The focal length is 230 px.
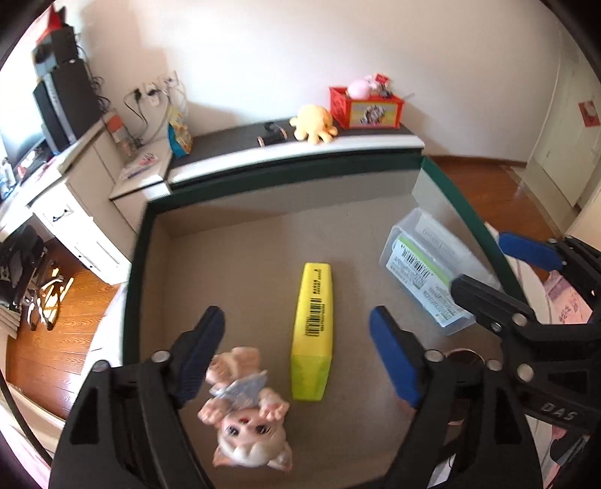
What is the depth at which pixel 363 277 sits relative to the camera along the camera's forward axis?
0.18 m

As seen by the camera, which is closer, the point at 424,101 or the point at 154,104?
the point at 154,104

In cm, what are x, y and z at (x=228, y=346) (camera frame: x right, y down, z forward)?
(-4.9, 7.3, 15.5)

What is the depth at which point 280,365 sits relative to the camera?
0.15m

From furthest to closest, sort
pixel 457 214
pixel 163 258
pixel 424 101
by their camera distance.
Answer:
1. pixel 424 101
2. pixel 163 258
3. pixel 457 214

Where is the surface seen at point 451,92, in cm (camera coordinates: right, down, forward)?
(103.6, -102.6, 100.2)

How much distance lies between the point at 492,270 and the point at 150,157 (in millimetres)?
1162

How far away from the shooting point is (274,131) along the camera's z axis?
90.9 cm

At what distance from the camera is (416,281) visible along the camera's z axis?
147 millimetres

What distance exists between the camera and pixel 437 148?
138.2 cm

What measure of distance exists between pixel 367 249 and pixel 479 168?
2184mm

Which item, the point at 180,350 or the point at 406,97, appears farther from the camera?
the point at 406,97

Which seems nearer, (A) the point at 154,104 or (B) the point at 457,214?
(B) the point at 457,214

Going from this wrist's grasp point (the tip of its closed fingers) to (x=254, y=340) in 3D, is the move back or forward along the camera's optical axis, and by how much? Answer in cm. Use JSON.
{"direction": "forward", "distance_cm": 2.7}

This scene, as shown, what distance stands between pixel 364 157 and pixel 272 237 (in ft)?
0.37

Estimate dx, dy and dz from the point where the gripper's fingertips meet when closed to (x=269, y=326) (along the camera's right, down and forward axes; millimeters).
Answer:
(-19, 23, 33)

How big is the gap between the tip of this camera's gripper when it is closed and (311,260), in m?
0.07

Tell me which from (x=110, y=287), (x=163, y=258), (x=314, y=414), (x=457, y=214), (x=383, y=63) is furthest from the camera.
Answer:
(x=110, y=287)

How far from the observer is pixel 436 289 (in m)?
0.13

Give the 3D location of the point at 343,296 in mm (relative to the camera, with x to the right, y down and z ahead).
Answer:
(38, 38, 176)

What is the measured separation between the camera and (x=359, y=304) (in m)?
0.17

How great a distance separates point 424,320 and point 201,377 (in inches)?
6.42

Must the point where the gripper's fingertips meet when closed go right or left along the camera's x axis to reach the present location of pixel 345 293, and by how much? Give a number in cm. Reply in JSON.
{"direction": "right", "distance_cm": 4.0}

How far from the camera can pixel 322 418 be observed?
0.12 meters

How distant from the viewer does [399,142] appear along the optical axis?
907 millimetres

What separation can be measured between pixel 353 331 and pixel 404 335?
0.08 meters

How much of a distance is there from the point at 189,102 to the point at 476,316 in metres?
1.24
